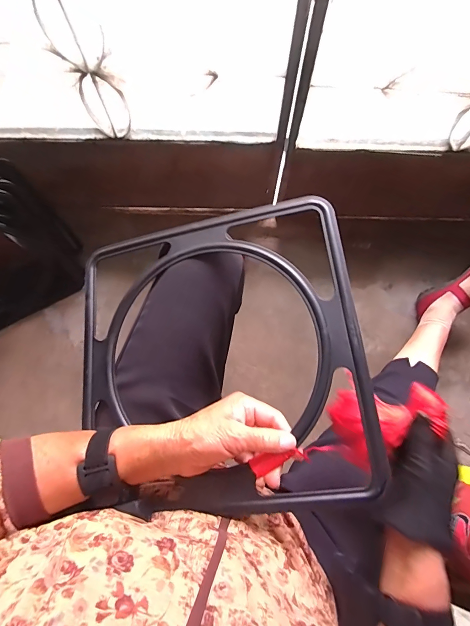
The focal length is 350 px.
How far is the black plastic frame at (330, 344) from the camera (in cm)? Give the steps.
Edge pixels: (235, 213), (235, 517)
Real size ≈ 34.5 cm
Apparent size = 517 − 213 = 304 px
Distance = focal length × real size / apparent size = 350 × 34.5 / 304 = 39.7 cm
